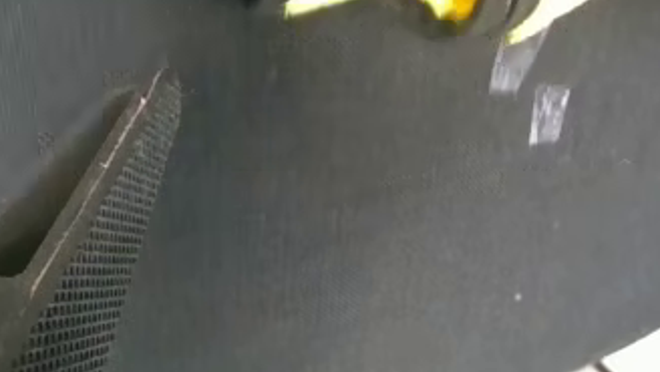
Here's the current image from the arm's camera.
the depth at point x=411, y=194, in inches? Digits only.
9.8
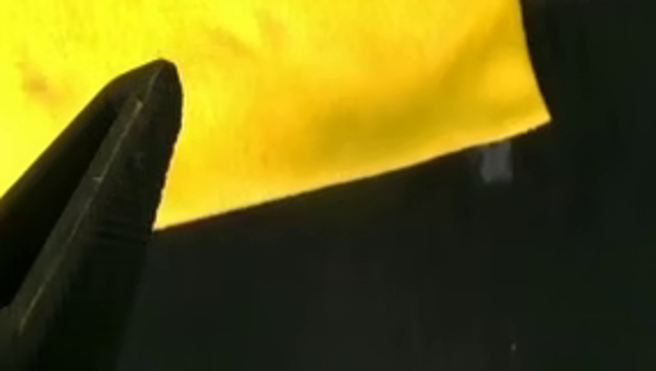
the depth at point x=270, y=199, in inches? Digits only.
11.2
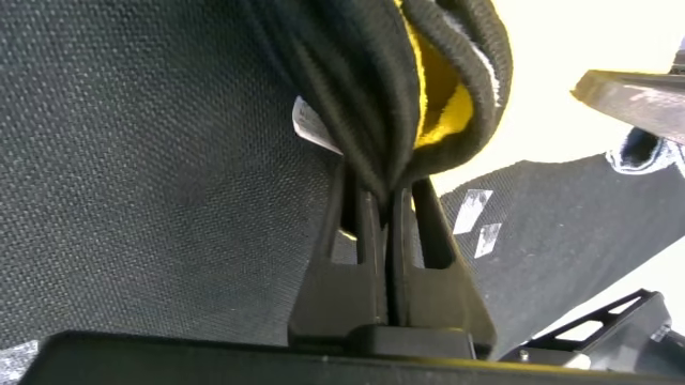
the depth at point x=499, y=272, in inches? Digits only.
9.5
